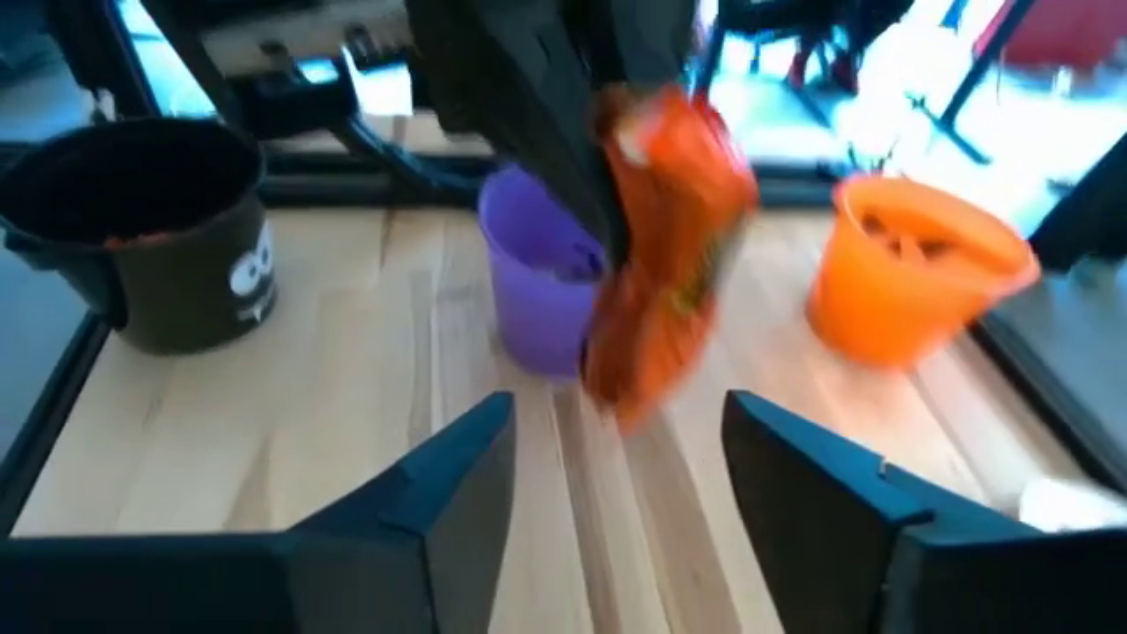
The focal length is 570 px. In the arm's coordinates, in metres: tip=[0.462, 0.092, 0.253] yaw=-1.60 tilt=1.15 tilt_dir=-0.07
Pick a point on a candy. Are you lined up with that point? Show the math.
Candy: pixel (661, 247)
Where the gripper would land if lowered straight down: below the image
Offset right in the image ≈ 0.004 m
Offset up in the image ≈ 0.028 m
Image right, in the arm's axes = (cos(yaw), sin(yaw)) = (cos(-1.60), sin(-1.60)) = (-0.029, -1.000)
Image up, in the arm's axes = (-sin(yaw), cos(yaw)) = (1.000, -0.029)
Move = offset right * image right + offset up * image up = 0.004 * (-0.029, -1.000) + 0.028 * (1.000, -0.029) = (0.028, -0.005) m
New position = tip + move = (0.462, 0.092) + (0.028, -0.005) = (0.490, 0.087) m
Distance to move = sqrt(0.028^2 + (-0.005)^2) = 0.028 m
Lined up (within 0.02 m)? 0.028 >= 0.02, so no
